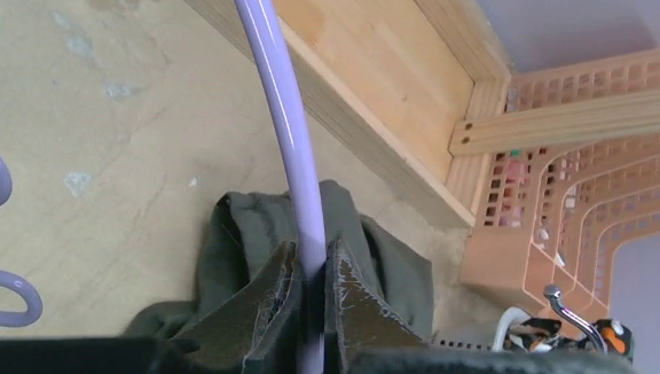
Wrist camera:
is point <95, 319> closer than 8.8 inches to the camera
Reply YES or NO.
NO

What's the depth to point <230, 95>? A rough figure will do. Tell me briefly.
Relative to the camera, point <230, 95> sits at a depth of 16 inches.

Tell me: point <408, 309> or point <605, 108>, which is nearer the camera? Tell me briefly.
Between point <408, 309> and point <605, 108>, the lens is nearest to point <408, 309>.

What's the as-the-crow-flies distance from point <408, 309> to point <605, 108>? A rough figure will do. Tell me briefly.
The distance from point <408, 309> to point <605, 108> is 13 inches.

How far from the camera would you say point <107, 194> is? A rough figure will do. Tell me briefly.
Looking through the camera, point <107, 194> is about 13 inches away.

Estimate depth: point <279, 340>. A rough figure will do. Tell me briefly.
The distance between the lens and point <279, 340> is 3 inches.

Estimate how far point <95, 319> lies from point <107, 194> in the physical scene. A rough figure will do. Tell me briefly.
The direct distance between point <107, 194> and point <95, 319> works out to 3 inches.

